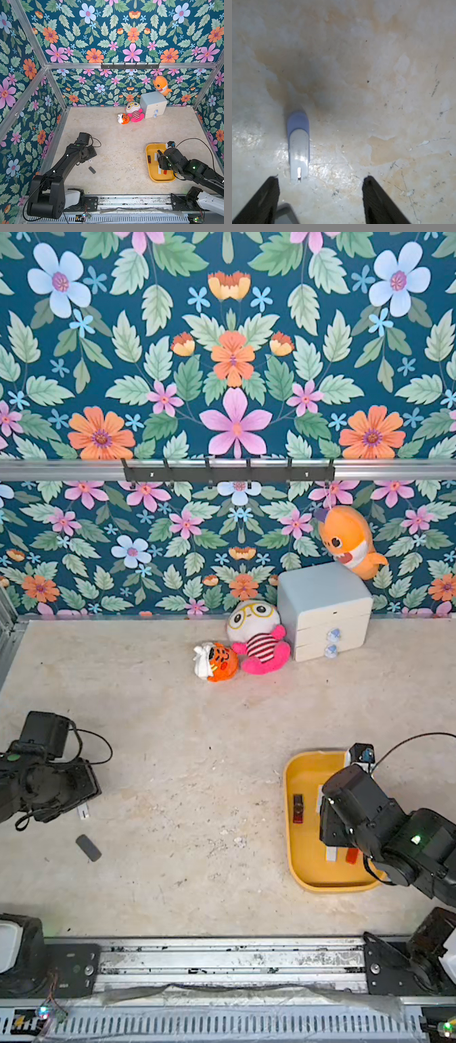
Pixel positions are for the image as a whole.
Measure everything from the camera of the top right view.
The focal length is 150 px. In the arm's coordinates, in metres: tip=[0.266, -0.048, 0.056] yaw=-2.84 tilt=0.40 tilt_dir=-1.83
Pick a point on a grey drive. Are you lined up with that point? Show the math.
Grey drive: at (285, 219)
Where the gripper would land: (314, 150)
Gap right in the picture ≈ -0.027 m
Gap up in the picture ≈ -0.061 m
Picture right, in the arm's axes = (cos(yaw), sin(yaw)) = (cos(-2.84), sin(-2.84)) = (-0.955, -0.297)
Picture up, in the arm's axes = (-sin(yaw), cos(yaw)) = (0.297, -0.955)
Move = gap right * picture right + gap up * picture up = -0.027 * (-0.955, -0.297) + (-0.061) * (0.297, -0.955) = (0.008, 0.066) m
New position = tip + move = (0.266, -0.048) + (0.008, 0.066) = (0.274, 0.018) m
Distance to move = sqrt(0.008^2 + 0.066^2) = 0.066 m
Lined up (within 0.02 m)? 0.066 >= 0.02, so no
